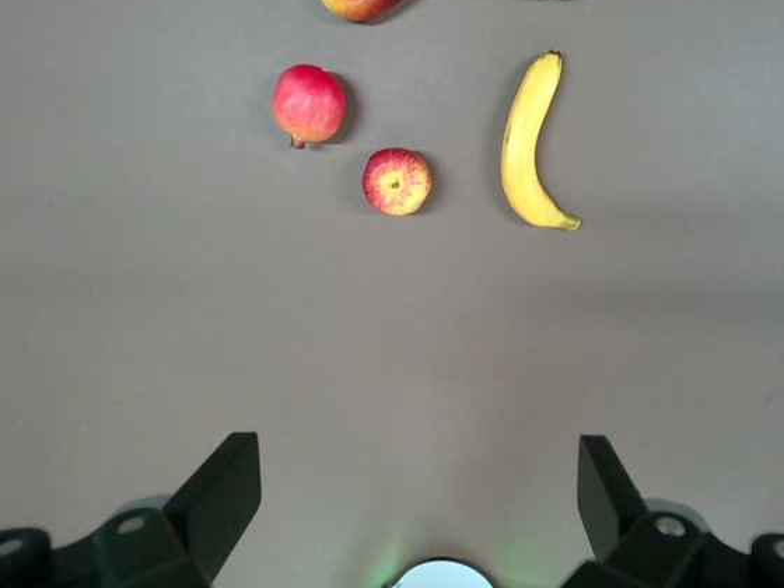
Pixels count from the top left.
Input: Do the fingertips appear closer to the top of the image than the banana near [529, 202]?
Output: No
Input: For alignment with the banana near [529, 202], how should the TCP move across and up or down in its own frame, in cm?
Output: 9.3 cm right, 8.5 cm up
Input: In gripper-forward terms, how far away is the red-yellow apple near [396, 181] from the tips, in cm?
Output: 41.3 cm
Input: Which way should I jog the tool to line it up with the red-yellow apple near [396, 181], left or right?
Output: Left
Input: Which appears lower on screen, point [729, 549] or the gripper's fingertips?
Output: Point [729, 549]
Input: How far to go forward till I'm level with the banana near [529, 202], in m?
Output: 0.431 m
